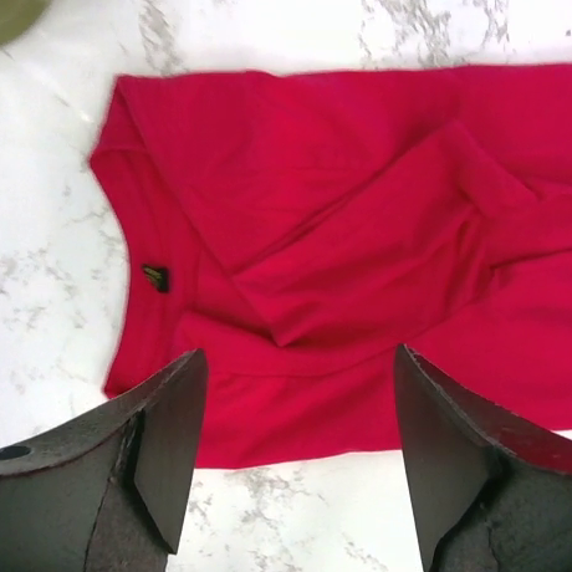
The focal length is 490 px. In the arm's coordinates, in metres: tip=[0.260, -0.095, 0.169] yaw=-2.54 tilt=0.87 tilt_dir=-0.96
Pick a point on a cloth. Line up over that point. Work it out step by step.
Cloth: at (490, 218)
Going straight down, the gripper lands at: (304, 327)
Offset right in the image ≈ 0.114 m
Offset up in the image ≈ 0.066 m
Image right, in the arm's axes = (cos(yaw), sin(yaw)) = (cos(-2.54), sin(-2.54)) = (-0.824, -0.566)
Image up, in the arm's axes = (-sin(yaw), cos(yaw)) = (0.566, -0.824)
Move = offset right × image right + offset up × image up = 0.114 × (-0.824, -0.566) + 0.066 × (0.566, -0.824) = (-0.057, -0.119) m
Goal = tip + move = (0.260, -0.095) + (-0.057, -0.119) = (0.203, -0.214) m
Length of the move = √((-0.057)² + (-0.119)²) = 0.132 m
Lined up to begin with (within 0.02 m)? 0.132 ≥ 0.02, so no
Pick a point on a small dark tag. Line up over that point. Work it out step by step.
Small dark tag: at (156, 274)
Going straight down, the gripper lands at: (304, 327)
Offset right in the image ≈ -0.090 m
Offset up in the image ≈ 0.033 m
Image right, in the arm's axes = (cos(yaw), sin(yaw)) = (cos(-2.54), sin(-2.54)) = (-0.824, -0.566)
Image up, in the arm's axes = (-sin(yaw), cos(yaw)) = (0.566, -0.824)
Move = offset right × image right + offset up × image up = -0.090 × (-0.824, -0.566) + 0.033 × (0.566, -0.824) = (0.093, 0.024) m
Goal = tip + move = (0.260, -0.095) + (0.093, 0.024) = (0.353, -0.071) m
Length of the move = √(0.093² + 0.024²) = 0.096 m
Lined up to begin with (within 0.02 m)? 0.096 ≥ 0.02, so no
